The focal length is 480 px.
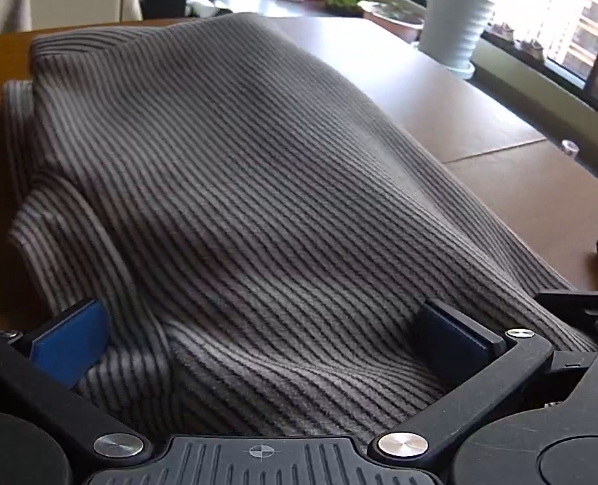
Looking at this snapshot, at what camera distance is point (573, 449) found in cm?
5.7

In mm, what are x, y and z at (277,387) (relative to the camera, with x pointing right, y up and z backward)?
(-5, -39, -127)

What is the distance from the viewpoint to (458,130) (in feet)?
1.124

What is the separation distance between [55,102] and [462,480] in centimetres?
20.4

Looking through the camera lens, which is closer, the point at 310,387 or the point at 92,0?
the point at 310,387

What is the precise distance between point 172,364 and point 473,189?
0.728ft

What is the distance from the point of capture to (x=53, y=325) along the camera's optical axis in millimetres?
105

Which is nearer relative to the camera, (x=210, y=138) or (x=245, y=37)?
(x=210, y=138)

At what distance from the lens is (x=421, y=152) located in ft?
0.757

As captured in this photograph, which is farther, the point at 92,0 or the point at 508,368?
the point at 92,0

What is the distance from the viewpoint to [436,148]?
1.022ft

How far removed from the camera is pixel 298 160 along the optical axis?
192 millimetres

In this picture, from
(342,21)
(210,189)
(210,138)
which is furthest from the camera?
(342,21)

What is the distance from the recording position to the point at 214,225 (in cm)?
15.9

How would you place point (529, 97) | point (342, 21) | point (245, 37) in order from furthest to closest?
point (529, 97), point (342, 21), point (245, 37)

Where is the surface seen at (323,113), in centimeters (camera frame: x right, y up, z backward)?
(1.2, 6.1, -22.3)

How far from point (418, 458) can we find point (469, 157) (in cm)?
28.8

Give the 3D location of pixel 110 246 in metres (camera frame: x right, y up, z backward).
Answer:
(-0.061, -0.002, -0.148)

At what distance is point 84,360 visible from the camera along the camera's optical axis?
0.383 ft

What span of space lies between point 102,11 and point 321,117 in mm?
879

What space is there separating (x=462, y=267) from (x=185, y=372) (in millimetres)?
99

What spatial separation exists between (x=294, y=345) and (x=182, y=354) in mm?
32

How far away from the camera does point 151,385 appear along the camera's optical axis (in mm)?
126
